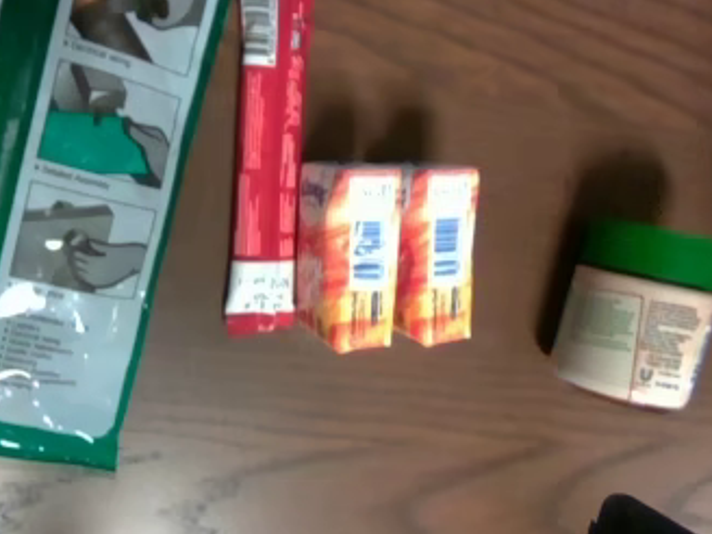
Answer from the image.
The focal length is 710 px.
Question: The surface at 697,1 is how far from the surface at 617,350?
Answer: Approximately 19.4 centimetres.

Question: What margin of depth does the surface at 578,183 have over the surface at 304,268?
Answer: Approximately 7.4 centimetres.

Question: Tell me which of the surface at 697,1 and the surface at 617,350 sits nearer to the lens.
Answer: The surface at 617,350.

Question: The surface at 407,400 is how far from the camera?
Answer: Approximately 36.5 centimetres.

